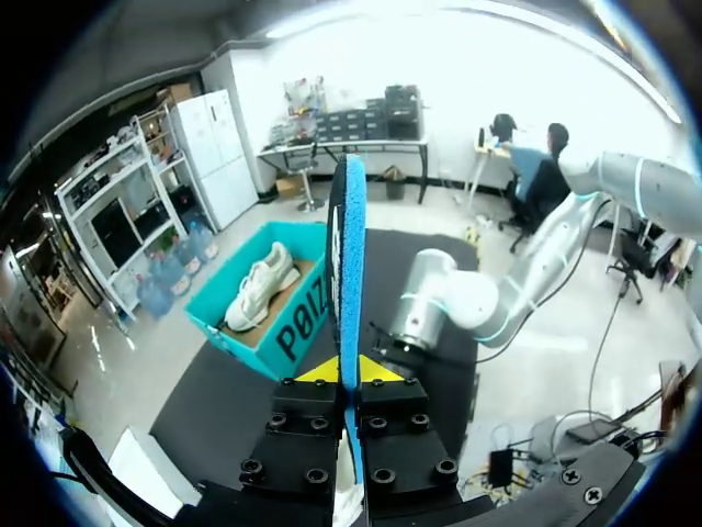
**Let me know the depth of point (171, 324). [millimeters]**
Its depth is about 1655 millimeters.

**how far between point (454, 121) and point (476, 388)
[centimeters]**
approx 264.9 centimeters

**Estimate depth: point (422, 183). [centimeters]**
I'd estimate 268.4 centimeters.

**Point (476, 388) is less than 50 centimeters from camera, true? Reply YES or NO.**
NO

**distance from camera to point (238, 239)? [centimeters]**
Point (238, 239) sits about 251.6 centimeters away.

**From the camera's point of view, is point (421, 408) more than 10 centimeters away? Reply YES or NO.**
NO

